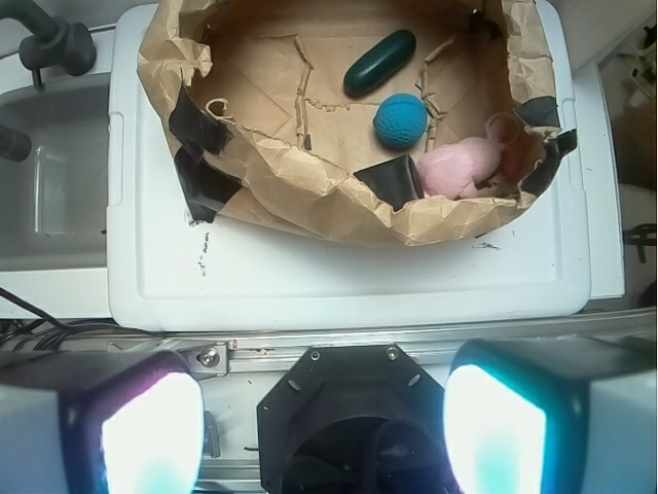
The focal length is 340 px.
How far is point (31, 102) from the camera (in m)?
0.309
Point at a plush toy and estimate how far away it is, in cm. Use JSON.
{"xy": [462, 168], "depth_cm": 25.0}
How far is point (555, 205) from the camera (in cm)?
27.7
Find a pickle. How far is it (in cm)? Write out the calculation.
Pixel: (379, 64)
Endpoints: (344, 93), (414, 35)
Span in the image = √((414 − 344)² + (93 − 35)²) = 91 px
True span ≈ 7.4 cm
Distance from the camera = focal length × true span ÷ span in the image = 340 × 7.4 ÷ 91 = 27.6 cm
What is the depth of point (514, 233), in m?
0.277
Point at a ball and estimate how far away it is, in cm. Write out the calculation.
Pixel: (401, 119)
Endpoints: (400, 94), (400, 149)
Span in the image = 149 − 94 = 55 px
True span ≈ 4.2 cm
Distance from the camera = focal length × true span ÷ span in the image = 340 × 4.2 ÷ 55 = 26.0 cm
